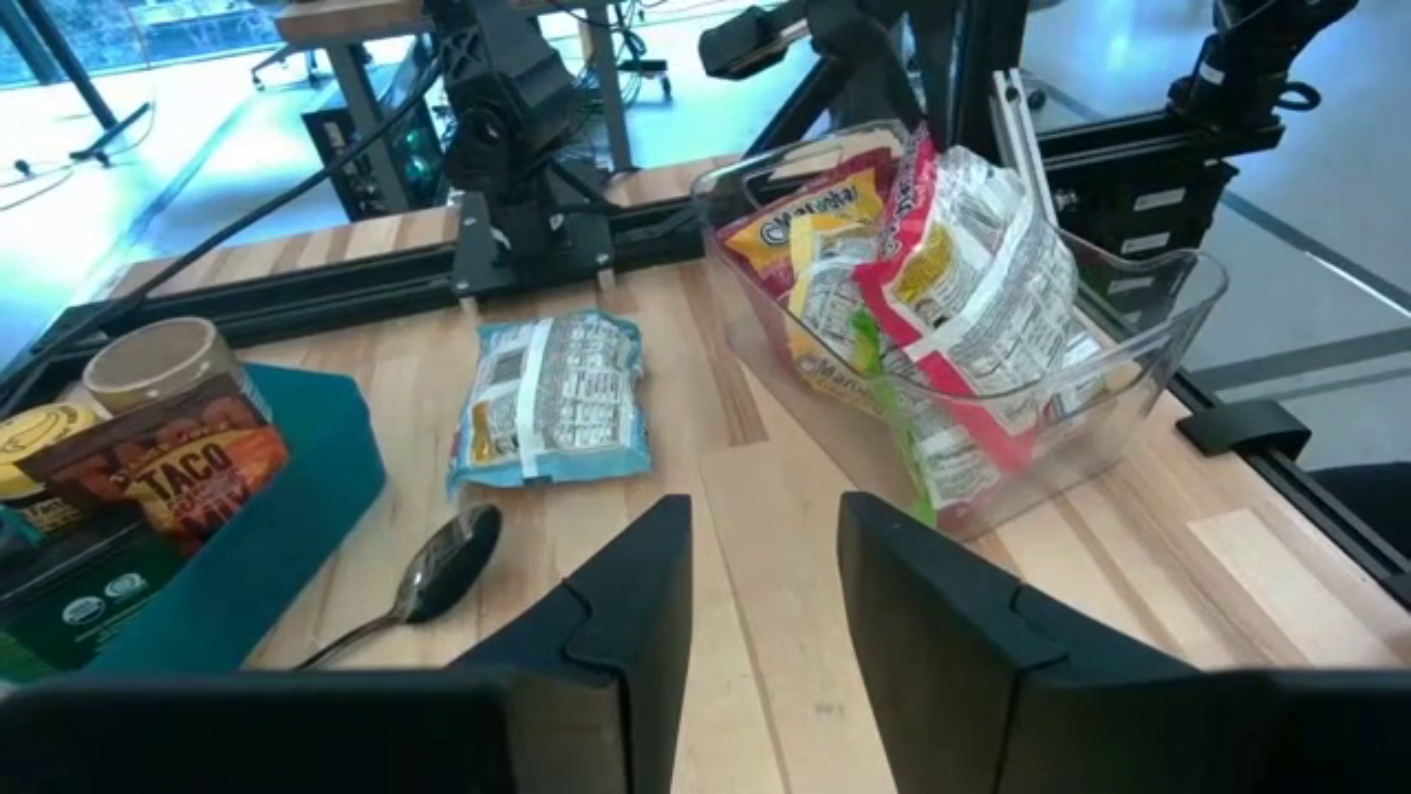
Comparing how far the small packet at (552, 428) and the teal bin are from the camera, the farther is the small packet.
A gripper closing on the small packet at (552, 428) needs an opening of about ten centimetres.
